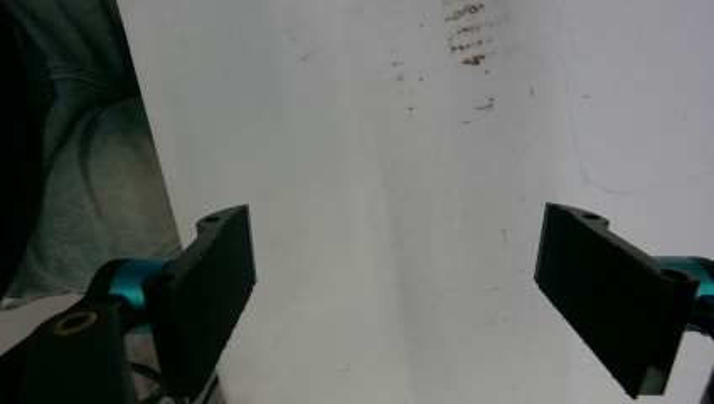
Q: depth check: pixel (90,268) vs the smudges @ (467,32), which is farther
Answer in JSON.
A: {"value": "pixel (90,268)"}
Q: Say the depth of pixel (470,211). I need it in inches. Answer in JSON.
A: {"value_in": 10.7}
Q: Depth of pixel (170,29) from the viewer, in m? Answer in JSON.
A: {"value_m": 0.263}
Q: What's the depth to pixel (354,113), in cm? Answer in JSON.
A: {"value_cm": 26.7}
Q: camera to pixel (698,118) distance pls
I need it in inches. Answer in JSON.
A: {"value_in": 10.3}
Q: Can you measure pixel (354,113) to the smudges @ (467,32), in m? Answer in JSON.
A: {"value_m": 0.098}
